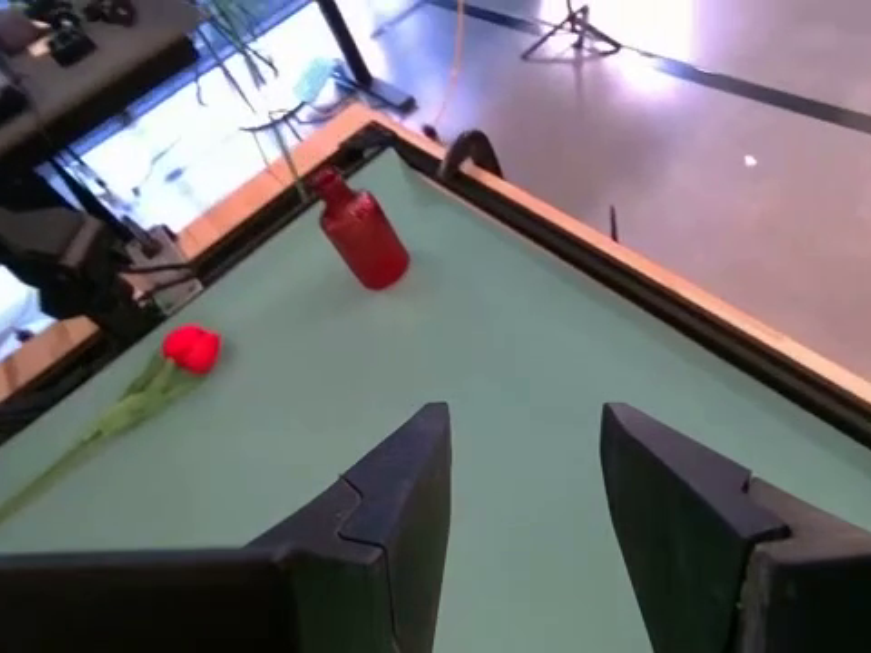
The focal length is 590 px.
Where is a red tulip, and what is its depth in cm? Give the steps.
Pixel: (191, 345)
Endpoints: (167, 337), (217, 358)
Size in pixels = √((217 − 167)² + (358 − 337)²) = 54 px
Physical size ≈ 5.6 cm
Depth = focal length × physical size / size in pixels = 590 × 5.6 / 54 = 61.2 cm
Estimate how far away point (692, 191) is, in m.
1.748
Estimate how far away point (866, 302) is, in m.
1.373
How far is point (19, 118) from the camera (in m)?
0.826
